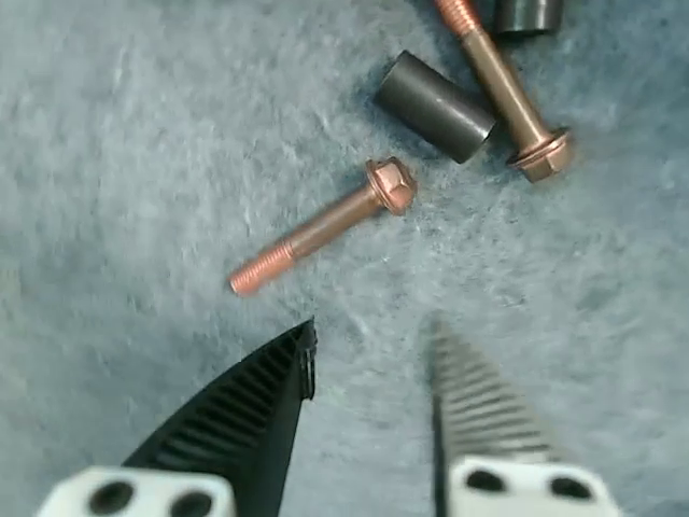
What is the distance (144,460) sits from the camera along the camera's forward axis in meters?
0.082

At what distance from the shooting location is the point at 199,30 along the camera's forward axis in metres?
0.157

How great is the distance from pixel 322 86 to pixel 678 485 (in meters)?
0.202

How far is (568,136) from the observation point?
6.02 inches

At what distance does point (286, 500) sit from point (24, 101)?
0.190 meters

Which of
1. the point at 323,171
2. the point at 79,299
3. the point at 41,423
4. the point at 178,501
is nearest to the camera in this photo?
the point at 178,501

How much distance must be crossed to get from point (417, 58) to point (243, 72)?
57mm

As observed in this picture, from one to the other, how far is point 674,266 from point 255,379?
0.467ft

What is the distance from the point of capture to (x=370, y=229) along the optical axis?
0.171 m

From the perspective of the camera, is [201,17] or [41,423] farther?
[41,423]

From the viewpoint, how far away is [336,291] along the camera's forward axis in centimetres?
18.0

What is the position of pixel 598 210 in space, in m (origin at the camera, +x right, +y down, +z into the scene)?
(0.083, -0.016, 0.159)

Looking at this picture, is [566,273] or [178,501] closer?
[178,501]

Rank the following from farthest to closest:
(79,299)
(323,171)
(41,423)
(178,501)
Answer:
(41,423)
(79,299)
(323,171)
(178,501)

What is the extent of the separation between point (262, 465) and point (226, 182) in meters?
0.111

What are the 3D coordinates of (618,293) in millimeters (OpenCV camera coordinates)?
(94, 12, 167)

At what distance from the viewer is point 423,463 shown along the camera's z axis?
0.200 meters

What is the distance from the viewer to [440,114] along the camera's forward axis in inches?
5.61

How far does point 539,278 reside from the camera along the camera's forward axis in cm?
16.9

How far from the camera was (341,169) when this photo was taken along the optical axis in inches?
6.50

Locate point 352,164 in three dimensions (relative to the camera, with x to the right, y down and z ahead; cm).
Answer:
(0.3, -3.2, 16.4)

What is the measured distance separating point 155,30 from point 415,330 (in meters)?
0.136
